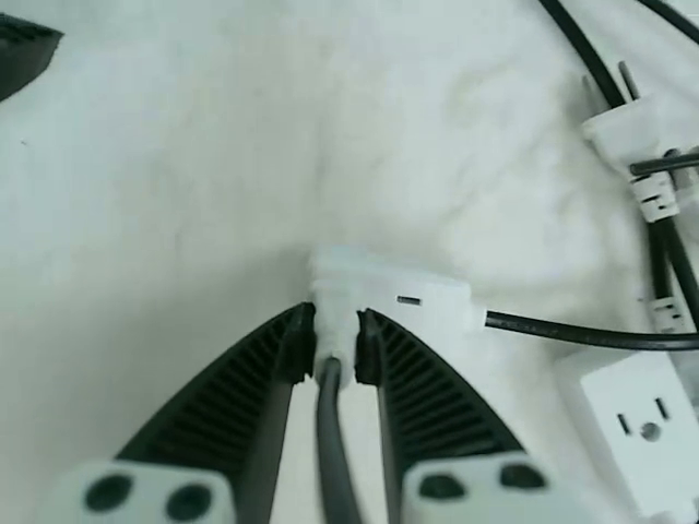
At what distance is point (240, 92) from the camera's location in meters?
0.165

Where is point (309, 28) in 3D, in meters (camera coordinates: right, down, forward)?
(-0.017, -0.079, 0.167)

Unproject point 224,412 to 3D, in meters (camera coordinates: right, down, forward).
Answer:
(-0.026, 0.029, 0.095)

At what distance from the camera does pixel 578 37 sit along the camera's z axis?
6.50 inches

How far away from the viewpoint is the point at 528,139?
0.548 ft

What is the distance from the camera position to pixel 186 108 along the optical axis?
0.539ft

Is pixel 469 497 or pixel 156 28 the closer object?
pixel 469 497

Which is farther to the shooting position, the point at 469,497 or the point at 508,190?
the point at 508,190

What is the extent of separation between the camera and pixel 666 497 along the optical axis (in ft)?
0.483

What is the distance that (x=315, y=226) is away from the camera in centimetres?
16.4

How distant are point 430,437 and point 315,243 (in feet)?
0.287

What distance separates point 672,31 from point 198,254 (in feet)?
0.591

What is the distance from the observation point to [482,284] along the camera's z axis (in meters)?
0.164

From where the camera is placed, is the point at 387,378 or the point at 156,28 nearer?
the point at 387,378

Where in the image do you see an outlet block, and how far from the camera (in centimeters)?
(644, 409), 14.5 centimeters

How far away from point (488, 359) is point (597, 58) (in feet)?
0.349

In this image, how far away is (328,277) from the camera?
15.0cm

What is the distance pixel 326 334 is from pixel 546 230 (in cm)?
8.5
